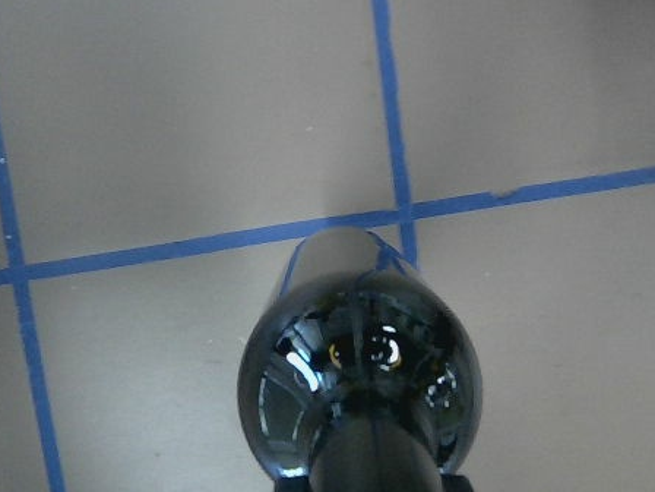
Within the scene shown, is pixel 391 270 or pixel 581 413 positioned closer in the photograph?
pixel 391 270

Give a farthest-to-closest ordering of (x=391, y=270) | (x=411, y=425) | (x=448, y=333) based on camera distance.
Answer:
(x=391, y=270), (x=448, y=333), (x=411, y=425)

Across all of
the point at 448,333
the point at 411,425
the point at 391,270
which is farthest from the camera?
the point at 391,270

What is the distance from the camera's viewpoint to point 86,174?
41.5cm

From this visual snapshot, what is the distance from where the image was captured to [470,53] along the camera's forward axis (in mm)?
412

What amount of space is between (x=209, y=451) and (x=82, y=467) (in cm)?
8.2

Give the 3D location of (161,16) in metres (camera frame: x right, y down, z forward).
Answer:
(-0.099, -0.137, 0.408)

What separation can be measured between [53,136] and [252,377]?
0.285 metres

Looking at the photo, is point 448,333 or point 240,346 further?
point 240,346

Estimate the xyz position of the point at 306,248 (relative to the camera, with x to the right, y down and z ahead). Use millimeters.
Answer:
(-10, 1, 333)

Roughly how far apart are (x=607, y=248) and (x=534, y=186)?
2.37 inches

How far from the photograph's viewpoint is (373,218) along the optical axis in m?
0.417

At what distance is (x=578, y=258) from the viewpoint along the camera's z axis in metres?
0.421

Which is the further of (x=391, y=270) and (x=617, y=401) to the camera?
(x=617, y=401)

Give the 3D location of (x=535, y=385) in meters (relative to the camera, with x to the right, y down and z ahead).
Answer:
(0.132, 0.089, 0.426)

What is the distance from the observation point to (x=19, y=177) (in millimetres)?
414

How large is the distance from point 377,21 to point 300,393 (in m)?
0.292

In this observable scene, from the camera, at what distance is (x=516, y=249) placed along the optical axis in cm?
42.0

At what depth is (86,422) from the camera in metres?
0.425

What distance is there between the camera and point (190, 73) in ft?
1.349

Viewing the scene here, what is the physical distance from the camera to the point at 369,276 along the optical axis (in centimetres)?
19.9

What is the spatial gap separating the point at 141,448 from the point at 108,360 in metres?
0.060

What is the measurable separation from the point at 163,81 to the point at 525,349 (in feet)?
0.913
